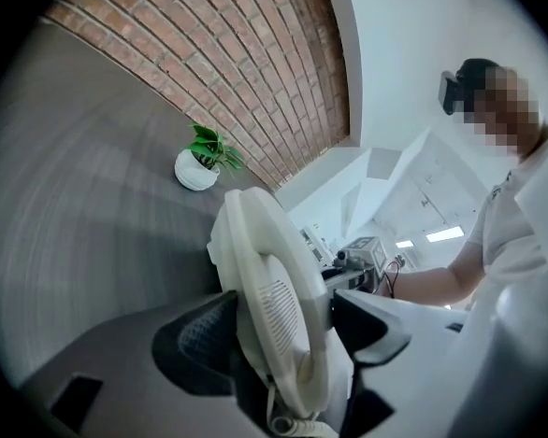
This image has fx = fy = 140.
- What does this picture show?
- A gripper is in front of a white corded telephone on a grey surface, with a potted plant by a brick wall and a person in a white shirt on the right.
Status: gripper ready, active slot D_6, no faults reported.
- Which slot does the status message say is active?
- D_6
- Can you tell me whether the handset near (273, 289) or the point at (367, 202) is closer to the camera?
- The handset near (273, 289).
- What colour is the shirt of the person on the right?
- The person's shirt is white.
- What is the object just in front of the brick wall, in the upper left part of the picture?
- A potted green plant
